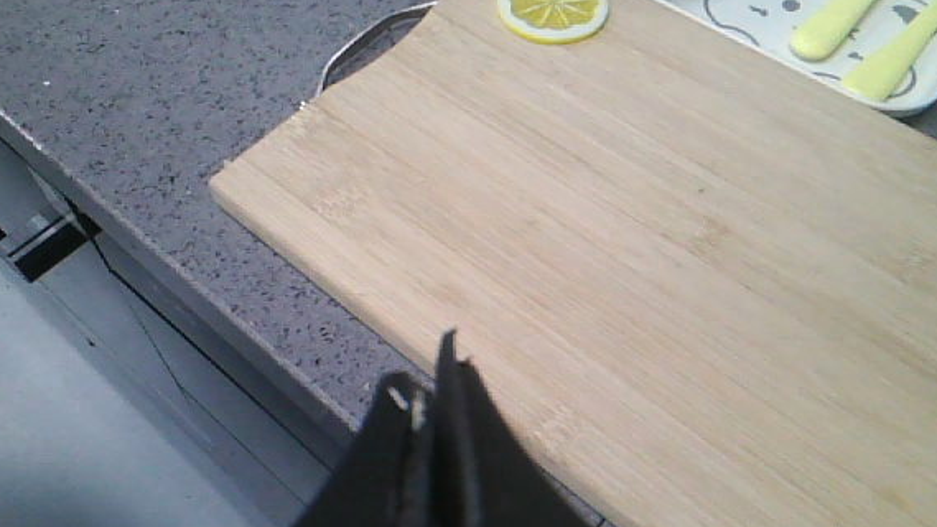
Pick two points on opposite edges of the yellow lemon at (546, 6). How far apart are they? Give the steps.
True span ≈ 5.8 cm
Edge pixels: (498, 6), (608, 6)
Span in pixels = 608 − 498 = 110 px
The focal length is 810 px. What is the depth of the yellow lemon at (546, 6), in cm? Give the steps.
Depth = focal length × true span / span in pixels = 810 × 5.8 / 110 = 42.7 cm
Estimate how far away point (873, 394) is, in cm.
30.5
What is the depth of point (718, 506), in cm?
28.2
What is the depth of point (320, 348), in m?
0.334
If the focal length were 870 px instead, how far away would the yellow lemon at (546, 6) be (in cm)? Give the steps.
Depth = focal length × true span / span in pixels = 870 × 5.8 / 110 = 45.9 cm
